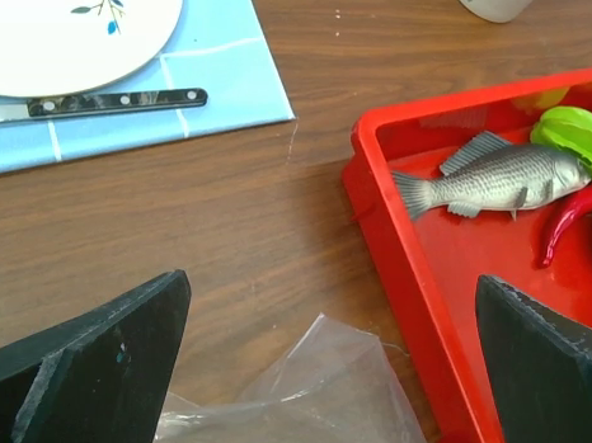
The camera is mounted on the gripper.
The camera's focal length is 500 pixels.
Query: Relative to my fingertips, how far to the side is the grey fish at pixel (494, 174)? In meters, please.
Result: Right by 0.127 meters.
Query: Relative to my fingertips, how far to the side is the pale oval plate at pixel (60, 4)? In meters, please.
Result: Left by 0.200 meters.
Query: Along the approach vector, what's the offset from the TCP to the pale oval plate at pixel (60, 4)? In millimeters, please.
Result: Roughly 256 millimeters.
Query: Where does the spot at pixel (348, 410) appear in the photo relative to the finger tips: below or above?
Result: Below.
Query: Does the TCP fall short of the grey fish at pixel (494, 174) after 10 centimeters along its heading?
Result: Yes.
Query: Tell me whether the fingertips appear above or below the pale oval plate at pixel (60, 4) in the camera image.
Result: Below.
